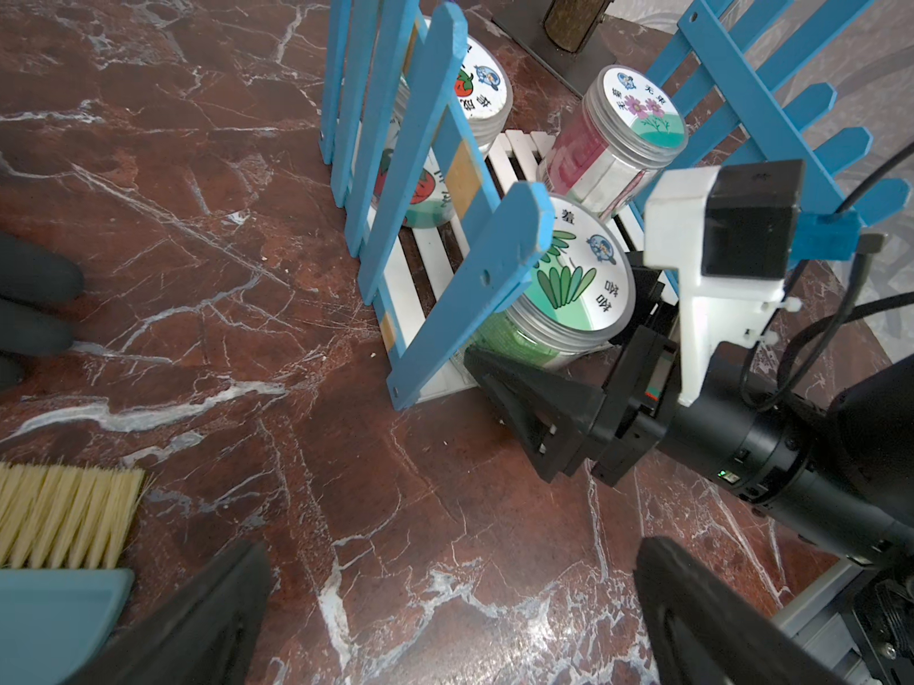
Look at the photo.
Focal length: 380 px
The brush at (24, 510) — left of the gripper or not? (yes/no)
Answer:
yes
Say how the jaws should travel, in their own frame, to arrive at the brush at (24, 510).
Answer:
left 17.9 cm / down 4.4 cm / forward 5.1 cm
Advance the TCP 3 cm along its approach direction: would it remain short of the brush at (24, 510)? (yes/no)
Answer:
yes
